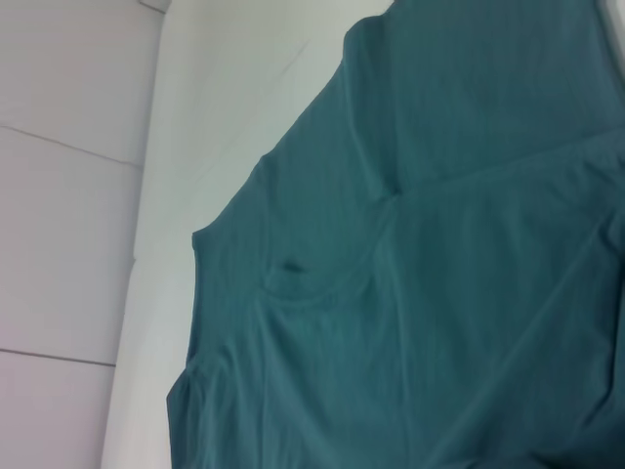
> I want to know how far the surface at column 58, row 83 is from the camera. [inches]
45 inches.
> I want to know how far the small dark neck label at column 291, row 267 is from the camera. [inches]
20 inches.
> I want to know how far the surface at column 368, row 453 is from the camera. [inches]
14 inches.
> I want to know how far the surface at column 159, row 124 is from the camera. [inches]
44 inches.
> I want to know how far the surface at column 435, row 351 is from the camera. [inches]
13 inches.
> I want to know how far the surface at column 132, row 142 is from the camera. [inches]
47 inches.
